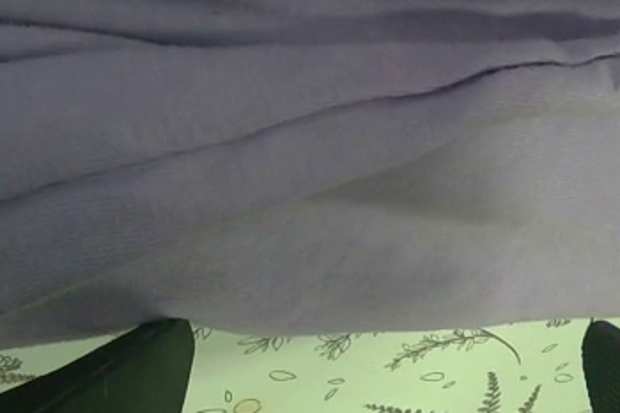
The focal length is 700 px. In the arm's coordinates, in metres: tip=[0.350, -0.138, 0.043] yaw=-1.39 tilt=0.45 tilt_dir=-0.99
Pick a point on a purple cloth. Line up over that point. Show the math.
Purple cloth: at (257, 75)
Spot straight below the gripper: (351, 283)
Error right in the picture ~ -0.019 m
Error up in the picture ~ 0.063 m
Picture right, in the arm's axes = (cos(yaw), sin(yaw)) = (cos(-1.39), sin(-1.39)) = (0.180, -0.984)
Picture up, in the arm's axes = (-sin(yaw), cos(yaw)) = (0.984, 0.180)
Move = error right * picture right + error up * picture up = -0.019 * (0.180, -0.984) + 0.063 * (0.984, 0.180) = (0.059, 0.030) m
Target = tip + move = (0.350, -0.138) + (0.059, 0.030) = (0.409, -0.108) m
Length of the move = sqrt(0.059**2 + 0.030**2) = 0.066 m
Lined up to begin with (within 0.02 m)? 0.066 >= 0.02, so no
